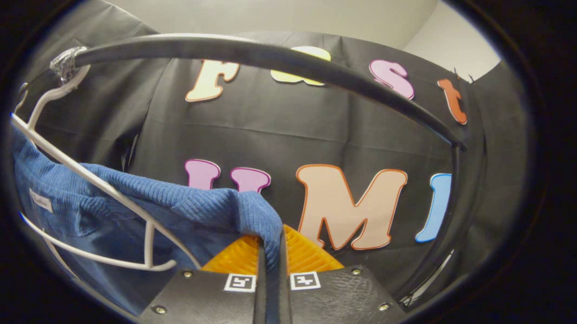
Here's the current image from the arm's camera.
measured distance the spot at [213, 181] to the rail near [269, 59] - 19.6 in.
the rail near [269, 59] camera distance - 2.8 in.
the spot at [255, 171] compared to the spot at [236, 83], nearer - The spot at [255, 171].
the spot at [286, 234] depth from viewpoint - 4.8 in.
